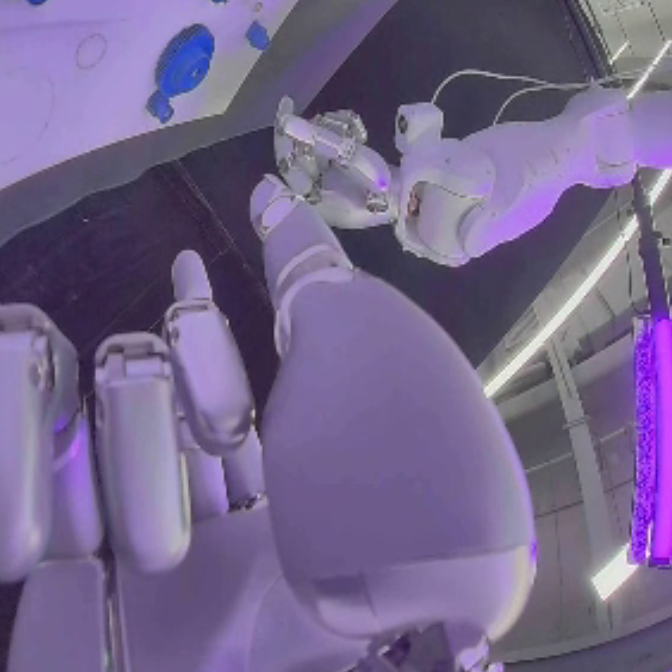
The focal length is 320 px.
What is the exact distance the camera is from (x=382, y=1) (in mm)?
496

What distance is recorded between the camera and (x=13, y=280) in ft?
1.559

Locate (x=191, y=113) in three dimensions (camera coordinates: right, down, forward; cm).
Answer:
(-16.5, -21.4, 31.8)

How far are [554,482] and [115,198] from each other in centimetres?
323.0

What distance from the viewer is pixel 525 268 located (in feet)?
3.960

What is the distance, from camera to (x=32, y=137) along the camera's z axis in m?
0.135

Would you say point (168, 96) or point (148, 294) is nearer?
point (168, 96)

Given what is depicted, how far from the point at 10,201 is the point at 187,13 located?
186 mm

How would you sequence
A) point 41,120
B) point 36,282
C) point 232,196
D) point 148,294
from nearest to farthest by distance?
point 41,120 < point 36,282 < point 148,294 < point 232,196

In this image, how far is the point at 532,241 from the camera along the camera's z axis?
1176 mm

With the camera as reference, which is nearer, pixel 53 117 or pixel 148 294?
pixel 53 117

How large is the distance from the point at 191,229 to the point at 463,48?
96.0 cm

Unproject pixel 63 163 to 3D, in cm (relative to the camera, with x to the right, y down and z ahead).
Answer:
(-22.0, -11.4, 18.5)

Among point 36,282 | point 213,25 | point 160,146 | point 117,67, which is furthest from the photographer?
point 36,282

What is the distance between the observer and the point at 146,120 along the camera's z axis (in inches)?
9.87

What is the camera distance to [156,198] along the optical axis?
84.4cm

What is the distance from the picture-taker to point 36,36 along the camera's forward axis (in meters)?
0.090

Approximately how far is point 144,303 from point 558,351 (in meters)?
2.824

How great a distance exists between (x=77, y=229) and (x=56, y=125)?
26.31 inches

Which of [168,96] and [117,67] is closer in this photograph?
[117,67]

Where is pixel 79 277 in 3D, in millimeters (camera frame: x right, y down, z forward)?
(-617, -110, 612)

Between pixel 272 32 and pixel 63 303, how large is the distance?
0.663 metres

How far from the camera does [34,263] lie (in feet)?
1.713
